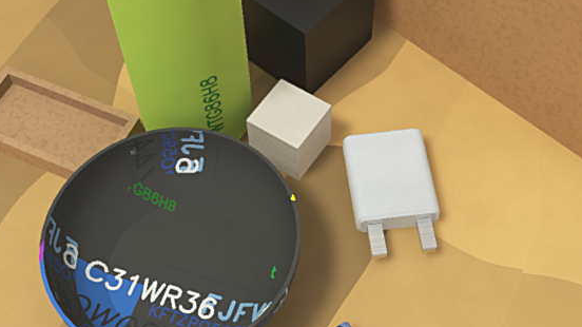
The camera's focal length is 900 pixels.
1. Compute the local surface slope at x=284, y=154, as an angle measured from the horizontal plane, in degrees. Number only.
90
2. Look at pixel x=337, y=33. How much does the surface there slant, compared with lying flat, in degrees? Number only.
90
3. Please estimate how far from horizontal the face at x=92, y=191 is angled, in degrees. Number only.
67
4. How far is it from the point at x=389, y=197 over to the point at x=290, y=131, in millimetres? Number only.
53
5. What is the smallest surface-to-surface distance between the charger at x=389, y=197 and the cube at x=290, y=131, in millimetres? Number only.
9
